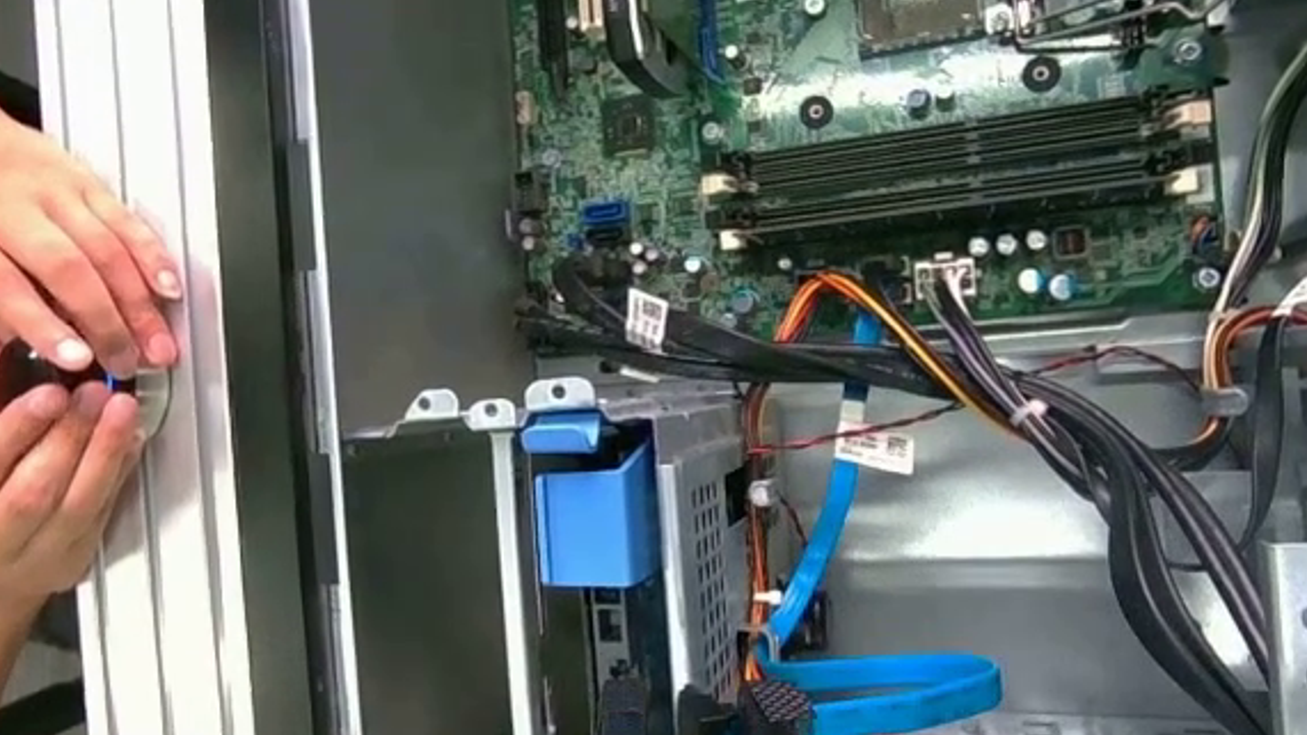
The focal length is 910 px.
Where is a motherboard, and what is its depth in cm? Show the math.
Location: (919, 42)
Edges: (515, 74), (1218, 67)
Apparent size = sqrt((1218 - 515)^2 + (74 - 67)^2) = 703 px
True size ≈ 24.9 cm
Distance from the camera = focal length * true size / apparent size = 910 * 24.9 / 703 = 32.2 cm
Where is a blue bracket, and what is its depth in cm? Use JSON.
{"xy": [593, 511], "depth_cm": 20.7}
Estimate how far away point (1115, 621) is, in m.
0.312
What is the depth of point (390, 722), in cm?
25.4
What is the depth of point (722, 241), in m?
0.318
